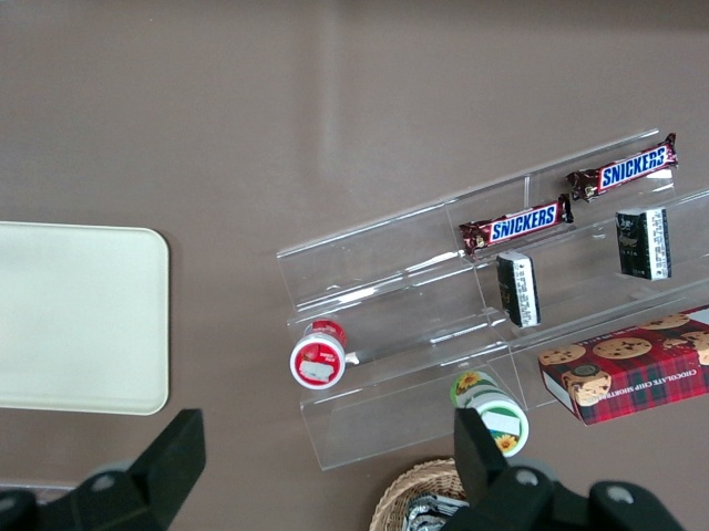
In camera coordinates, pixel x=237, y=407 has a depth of 610 mm.
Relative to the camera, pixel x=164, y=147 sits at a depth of 579 mm.
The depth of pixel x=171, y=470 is 119 mm.
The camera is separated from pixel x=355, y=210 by 578 mm.
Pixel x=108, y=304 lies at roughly 604 mm from the camera.
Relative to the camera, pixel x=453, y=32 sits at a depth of 558 mm.
